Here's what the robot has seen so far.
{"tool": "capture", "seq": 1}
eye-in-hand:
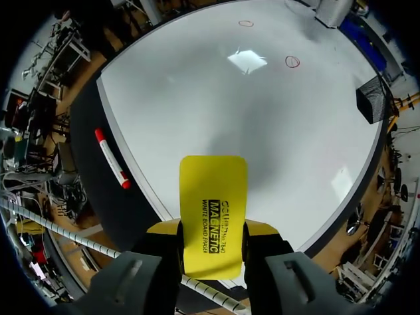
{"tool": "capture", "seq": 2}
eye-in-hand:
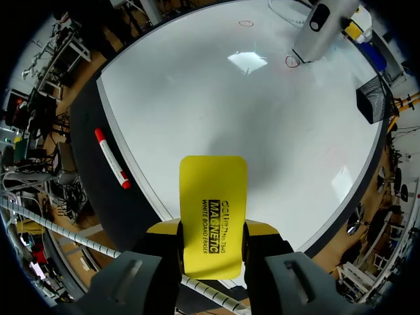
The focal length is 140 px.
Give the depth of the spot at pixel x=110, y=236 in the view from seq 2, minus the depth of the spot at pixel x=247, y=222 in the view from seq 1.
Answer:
108 mm
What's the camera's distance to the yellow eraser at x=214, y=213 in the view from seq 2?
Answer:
90 mm
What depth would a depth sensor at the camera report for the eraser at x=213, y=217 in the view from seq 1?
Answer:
86 mm
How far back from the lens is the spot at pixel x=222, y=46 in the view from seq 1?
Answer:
205 mm
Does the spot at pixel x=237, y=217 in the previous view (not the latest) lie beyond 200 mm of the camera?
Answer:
No
